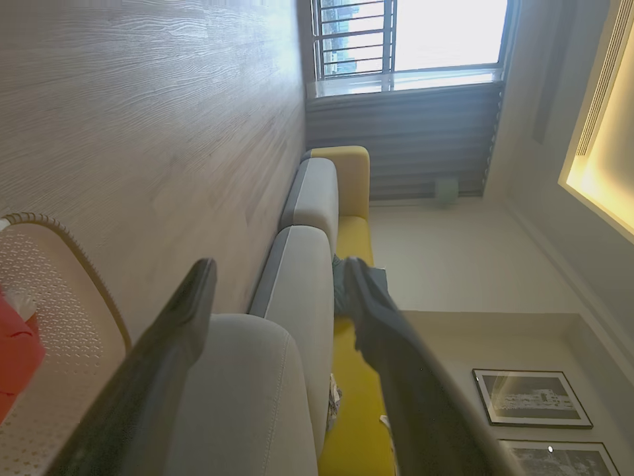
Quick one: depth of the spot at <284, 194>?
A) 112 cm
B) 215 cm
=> B) 215 cm
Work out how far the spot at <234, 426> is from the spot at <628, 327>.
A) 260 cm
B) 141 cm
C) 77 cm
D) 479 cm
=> A) 260 cm
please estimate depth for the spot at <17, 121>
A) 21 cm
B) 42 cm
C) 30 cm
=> B) 42 cm
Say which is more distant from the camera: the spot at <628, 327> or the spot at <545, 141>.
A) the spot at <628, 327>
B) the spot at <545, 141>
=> B) the spot at <545, 141>
